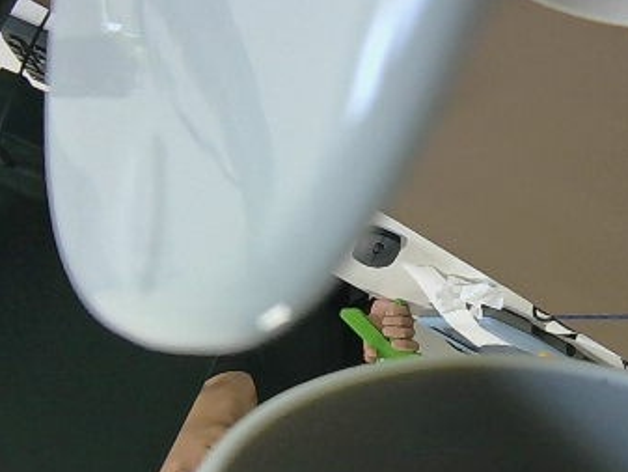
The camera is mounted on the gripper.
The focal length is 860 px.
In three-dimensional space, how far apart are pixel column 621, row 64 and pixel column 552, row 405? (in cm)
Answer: About 31.8 cm.
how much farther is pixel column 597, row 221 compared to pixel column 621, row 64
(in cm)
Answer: About 17.7 cm.
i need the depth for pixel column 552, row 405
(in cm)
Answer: About 14.3 cm.
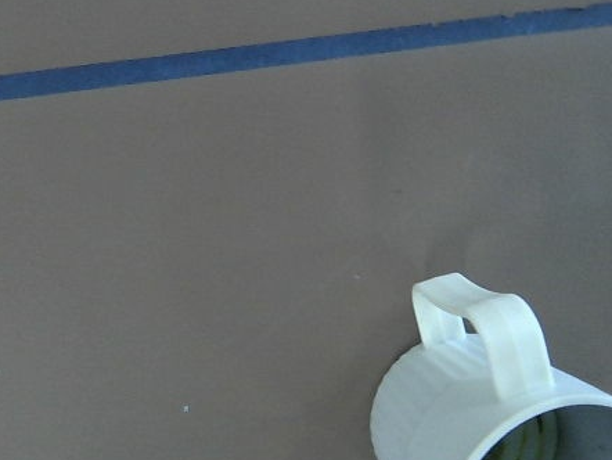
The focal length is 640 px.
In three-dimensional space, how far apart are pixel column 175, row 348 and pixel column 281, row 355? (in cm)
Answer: About 4.5 cm.
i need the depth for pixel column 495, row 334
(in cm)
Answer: About 20.1 cm.
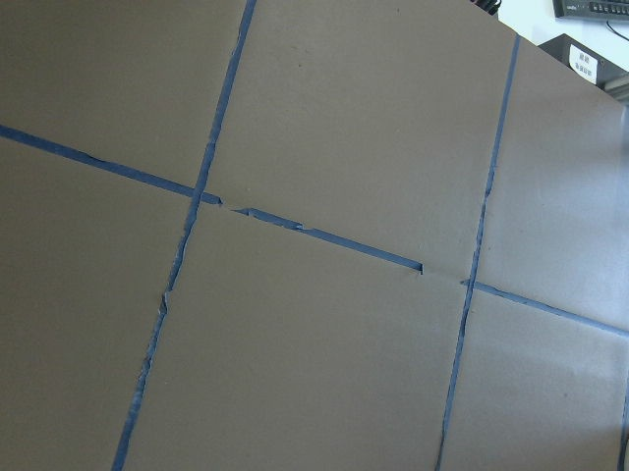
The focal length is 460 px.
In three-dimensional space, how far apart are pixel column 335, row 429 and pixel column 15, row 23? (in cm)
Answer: About 53.0 cm.
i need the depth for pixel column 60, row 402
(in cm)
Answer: About 41.4 cm.
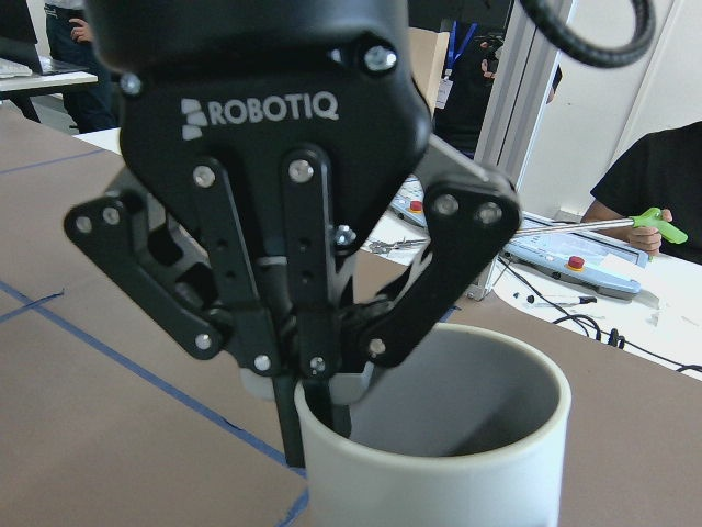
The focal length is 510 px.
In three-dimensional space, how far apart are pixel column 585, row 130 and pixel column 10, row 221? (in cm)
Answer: About 229.0 cm.
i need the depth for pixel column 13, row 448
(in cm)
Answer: About 42.2 cm.
